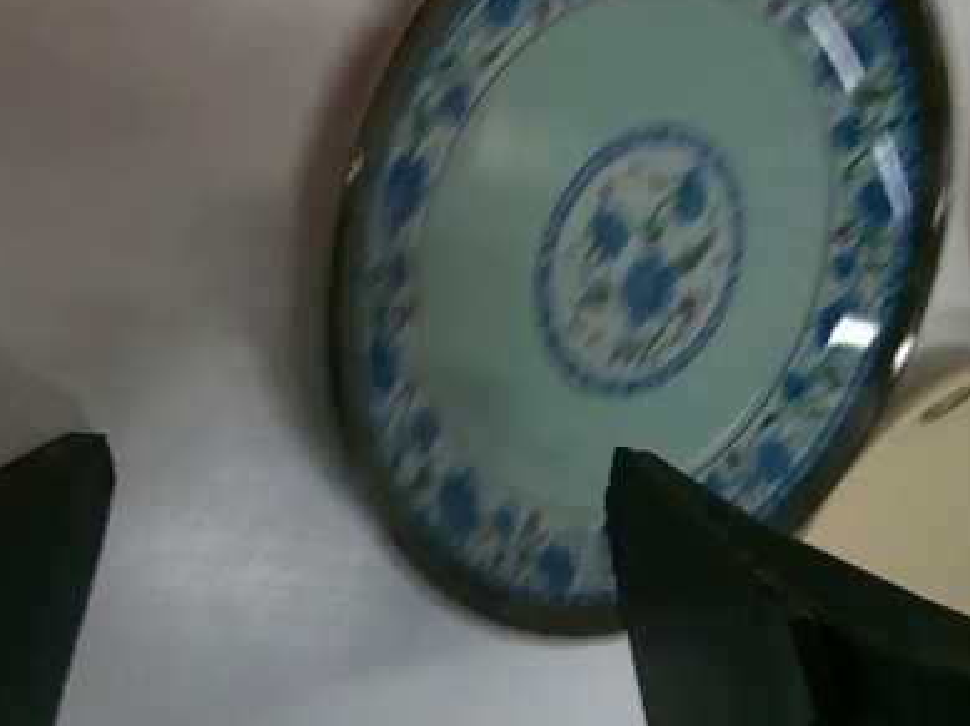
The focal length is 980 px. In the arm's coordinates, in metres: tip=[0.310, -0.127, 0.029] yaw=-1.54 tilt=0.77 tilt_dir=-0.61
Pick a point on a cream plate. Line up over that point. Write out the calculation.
Cream plate: pixel (968, 502)
Spot straight below the gripper: (292, 423)
Gap right in the picture ≈ 0.212 m
Gap up in the picture ≈ -0.062 m
Picture right, in the arm's axes = (cos(yaw), sin(yaw)) = (cos(-1.54), sin(-1.54)) = (0.031, -1.000)
Picture up, in the arm's axes = (-sin(yaw), cos(yaw)) = (1.000, 0.031)
Move = gap right · picture right + gap up · picture up = 0.212 · (0.031, -1.000) + (-0.062) · (1.000, 0.031) = (-0.055, -0.214) m
Goal = tip + move = (0.310, -0.127) + (-0.055, -0.214) = (0.255, -0.341) m
Length of the move = √((-0.055)² + (-0.214)²) = 0.221 m
Already lined up (within 0.02 m)? 0.221 ≥ 0.02, so no
